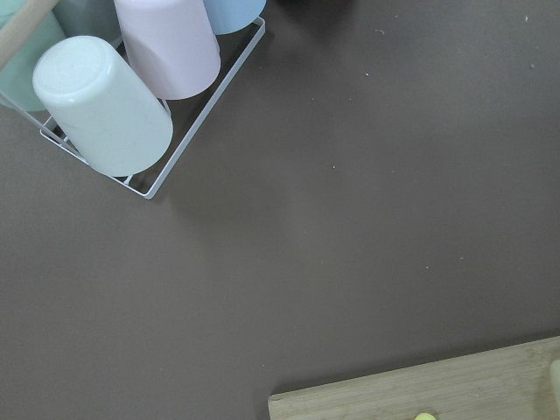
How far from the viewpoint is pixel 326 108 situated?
16.79 inches

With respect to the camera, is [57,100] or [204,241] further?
[204,241]

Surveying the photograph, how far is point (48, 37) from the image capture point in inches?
11.67

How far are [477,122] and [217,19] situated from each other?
0.280 m

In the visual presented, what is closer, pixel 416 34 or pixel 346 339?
pixel 346 339

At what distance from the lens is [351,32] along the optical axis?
0.446 metres

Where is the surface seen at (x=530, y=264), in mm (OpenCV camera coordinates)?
(242, 51, 393)

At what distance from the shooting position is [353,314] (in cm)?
38.2

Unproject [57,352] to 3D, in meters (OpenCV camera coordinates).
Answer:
(-0.204, 0.128, 0.372)

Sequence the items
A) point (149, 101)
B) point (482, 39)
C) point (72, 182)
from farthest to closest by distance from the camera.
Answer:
point (482, 39), point (72, 182), point (149, 101)

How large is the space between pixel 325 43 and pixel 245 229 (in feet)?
0.729

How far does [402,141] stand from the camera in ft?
1.375

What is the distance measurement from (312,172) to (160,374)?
0.238 metres

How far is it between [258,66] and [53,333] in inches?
13.10

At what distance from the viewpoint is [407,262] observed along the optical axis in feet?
1.289

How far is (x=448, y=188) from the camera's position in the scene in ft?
1.342

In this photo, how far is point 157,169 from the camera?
0.407m

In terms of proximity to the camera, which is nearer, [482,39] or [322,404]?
[322,404]

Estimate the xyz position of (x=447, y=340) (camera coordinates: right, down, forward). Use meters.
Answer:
(0.155, 0.119, 0.377)

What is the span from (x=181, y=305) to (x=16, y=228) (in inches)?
7.11

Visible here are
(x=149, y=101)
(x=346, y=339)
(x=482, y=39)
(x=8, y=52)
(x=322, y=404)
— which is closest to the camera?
(x=8, y=52)

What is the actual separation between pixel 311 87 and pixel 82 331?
12.96 inches

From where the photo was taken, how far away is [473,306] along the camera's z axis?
38.4 cm
